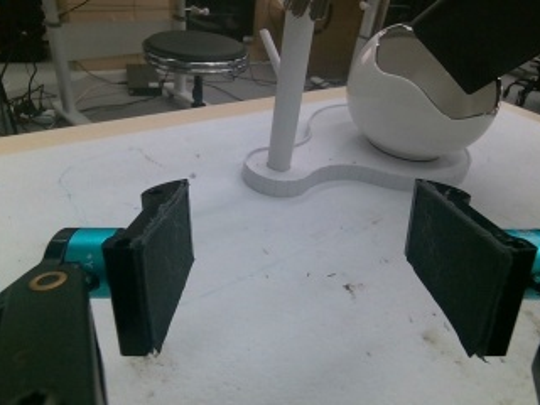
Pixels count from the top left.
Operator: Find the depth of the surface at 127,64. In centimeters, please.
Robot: 204.9 cm
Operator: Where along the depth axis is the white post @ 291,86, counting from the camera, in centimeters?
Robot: 26.2 cm
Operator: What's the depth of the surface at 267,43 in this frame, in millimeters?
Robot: 280 mm
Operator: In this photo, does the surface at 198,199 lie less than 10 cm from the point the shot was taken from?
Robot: no
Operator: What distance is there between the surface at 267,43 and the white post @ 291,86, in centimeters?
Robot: 4.7 cm
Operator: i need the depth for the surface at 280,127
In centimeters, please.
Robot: 28.1 cm
